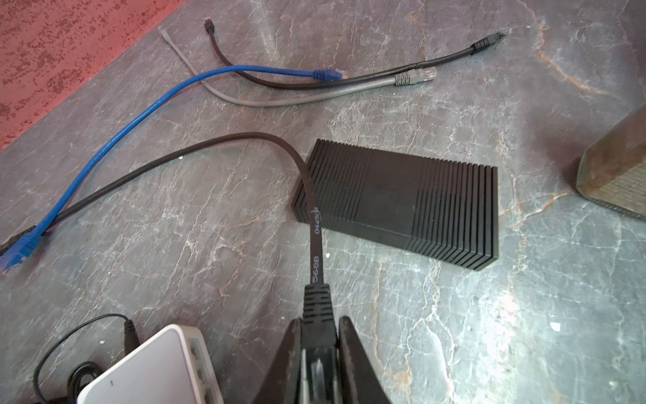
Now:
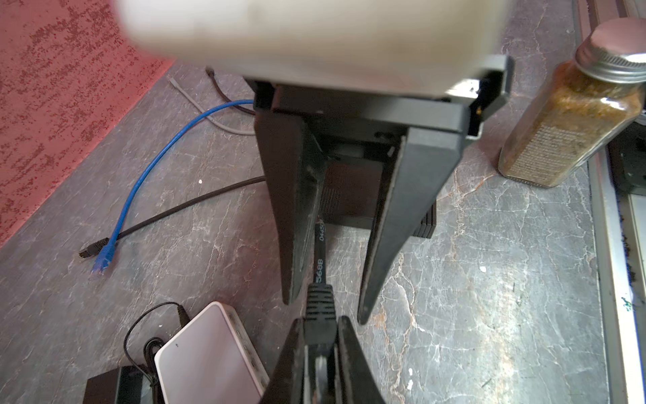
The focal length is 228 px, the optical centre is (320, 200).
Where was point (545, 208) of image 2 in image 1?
[645, 249]
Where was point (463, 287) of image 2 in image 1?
[526, 349]
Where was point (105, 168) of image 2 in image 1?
[70, 127]
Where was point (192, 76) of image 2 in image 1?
[189, 31]
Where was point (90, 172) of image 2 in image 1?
[51, 129]
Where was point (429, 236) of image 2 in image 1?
[478, 268]
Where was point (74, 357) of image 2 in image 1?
out of view
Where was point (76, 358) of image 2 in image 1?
out of view
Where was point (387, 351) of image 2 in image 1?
out of view
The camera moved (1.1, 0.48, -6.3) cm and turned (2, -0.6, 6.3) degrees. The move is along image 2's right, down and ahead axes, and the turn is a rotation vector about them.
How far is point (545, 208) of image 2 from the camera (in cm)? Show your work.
In image 1: (645, 249)
Lens distortion: small
Corrected for the turn = (645, 249) rotated by (-2, 0.6, -6.3) degrees = (658, 221)
Parallax in x = 658 − 545 = 113 px
Pixels from centre = 658 − 320 = 338 px
Depth = (focal length × move right − pixels from centre × move ahead) ÷ parallax = (228 × 1.1 − 338 × (-6.3)) ÷ 113 = (250.8 − (-2129.4)) ÷ 113 = 2380.2 ÷ 113 = 21.1 cm
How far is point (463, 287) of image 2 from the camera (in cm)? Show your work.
In image 1: (526, 349)
Lens distortion: small, but non-square pixels can throw off triangulation
Depth ≈ 19.7 cm
